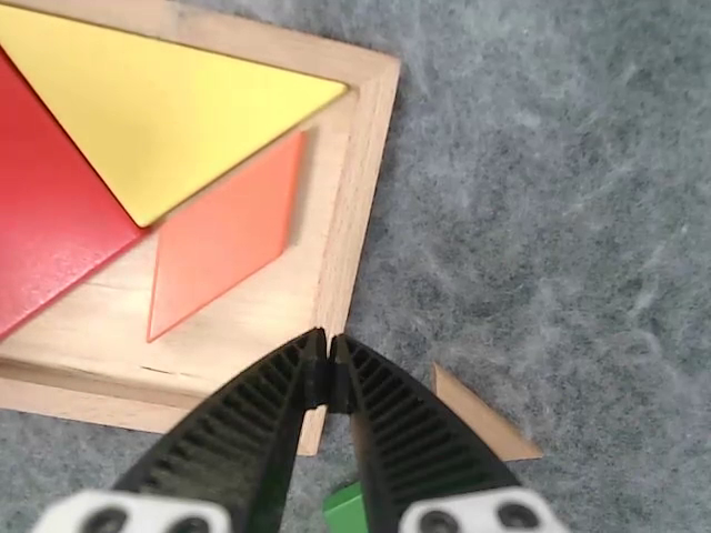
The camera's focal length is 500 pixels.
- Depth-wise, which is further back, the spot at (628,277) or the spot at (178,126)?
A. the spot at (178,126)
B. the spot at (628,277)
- B. the spot at (628,277)
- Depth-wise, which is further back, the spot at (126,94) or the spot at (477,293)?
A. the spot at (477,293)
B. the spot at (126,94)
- A. the spot at (477,293)
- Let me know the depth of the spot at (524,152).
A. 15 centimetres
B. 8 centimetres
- A. 15 centimetres
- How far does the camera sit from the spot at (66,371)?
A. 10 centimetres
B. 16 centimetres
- B. 16 centimetres
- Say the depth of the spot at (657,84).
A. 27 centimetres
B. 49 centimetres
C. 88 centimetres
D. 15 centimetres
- D. 15 centimetres
